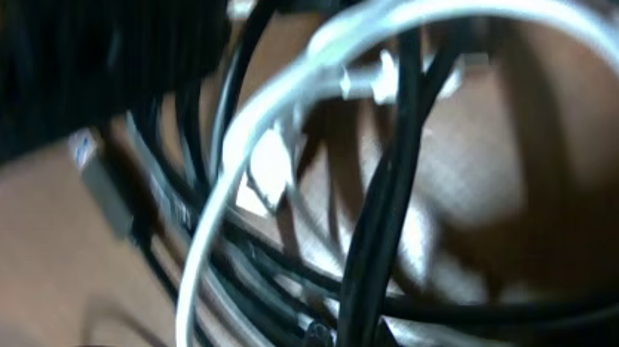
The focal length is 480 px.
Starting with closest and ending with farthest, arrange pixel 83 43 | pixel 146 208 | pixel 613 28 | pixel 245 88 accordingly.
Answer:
1. pixel 83 43
2. pixel 613 28
3. pixel 245 88
4. pixel 146 208

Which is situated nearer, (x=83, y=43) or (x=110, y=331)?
(x=83, y=43)

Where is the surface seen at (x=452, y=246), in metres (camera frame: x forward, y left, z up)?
(0.110, -0.033, -0.017)

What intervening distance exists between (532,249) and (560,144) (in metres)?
0.023

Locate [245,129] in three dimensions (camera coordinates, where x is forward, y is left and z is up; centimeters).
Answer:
(12.8, 1.7, 1.1)

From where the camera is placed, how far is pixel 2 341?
21.8cm

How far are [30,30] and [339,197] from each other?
8.0cm

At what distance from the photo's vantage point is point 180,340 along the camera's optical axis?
0.147 m

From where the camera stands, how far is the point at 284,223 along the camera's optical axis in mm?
133

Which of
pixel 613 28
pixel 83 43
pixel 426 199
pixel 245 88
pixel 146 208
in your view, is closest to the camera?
pixel 83 43

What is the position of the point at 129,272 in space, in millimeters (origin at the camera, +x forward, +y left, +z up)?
(168, 62, -34)

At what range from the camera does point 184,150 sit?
14.3cm

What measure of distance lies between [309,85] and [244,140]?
0.023 metres

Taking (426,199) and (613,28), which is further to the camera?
(426,199)

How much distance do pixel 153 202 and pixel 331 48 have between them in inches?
3.14

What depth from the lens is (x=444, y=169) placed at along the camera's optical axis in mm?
108

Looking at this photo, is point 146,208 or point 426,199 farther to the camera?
point 146,208

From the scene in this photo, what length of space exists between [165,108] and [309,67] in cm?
5.2

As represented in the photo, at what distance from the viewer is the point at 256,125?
0.126 meters

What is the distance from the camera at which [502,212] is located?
0.104m

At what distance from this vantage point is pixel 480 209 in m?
0.106

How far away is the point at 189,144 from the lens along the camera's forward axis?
14.2 cm

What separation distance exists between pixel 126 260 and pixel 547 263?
5.22 inches
